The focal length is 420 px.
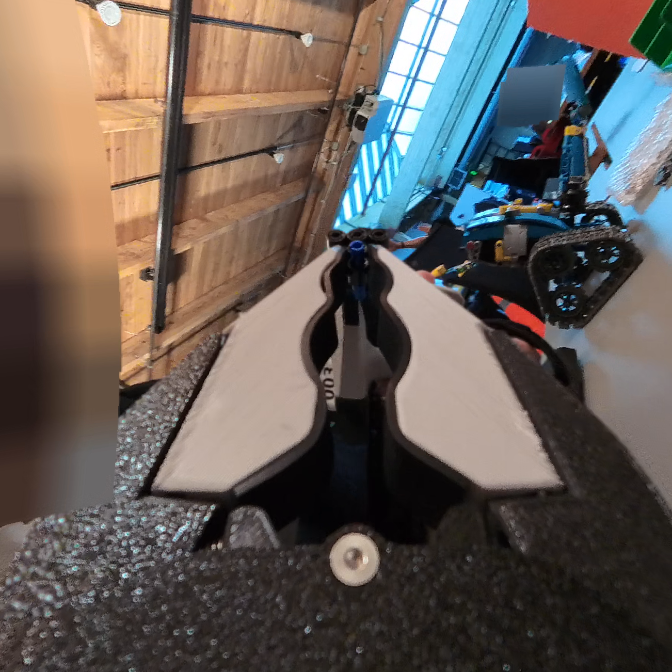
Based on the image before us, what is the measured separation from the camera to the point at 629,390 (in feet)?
0.904

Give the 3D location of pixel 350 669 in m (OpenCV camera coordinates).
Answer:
(0.002, 0.034, 0.047)

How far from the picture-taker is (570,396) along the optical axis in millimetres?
78

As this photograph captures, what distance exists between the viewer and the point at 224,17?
10.296ft

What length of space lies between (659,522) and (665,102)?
59.5 centimetres

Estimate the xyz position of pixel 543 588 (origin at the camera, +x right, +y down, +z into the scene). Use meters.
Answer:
(0.025, 0.029, 0.051)

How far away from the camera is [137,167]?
3.264 m

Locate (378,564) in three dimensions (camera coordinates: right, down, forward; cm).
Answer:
(0.6, 2.8, 5.4)

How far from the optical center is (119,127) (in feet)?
9.015

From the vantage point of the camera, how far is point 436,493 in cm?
7.0

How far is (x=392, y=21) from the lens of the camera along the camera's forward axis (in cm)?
435.3

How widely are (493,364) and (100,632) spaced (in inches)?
2.85

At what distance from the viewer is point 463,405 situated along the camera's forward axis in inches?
3.04

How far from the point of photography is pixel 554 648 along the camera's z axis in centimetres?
4.7
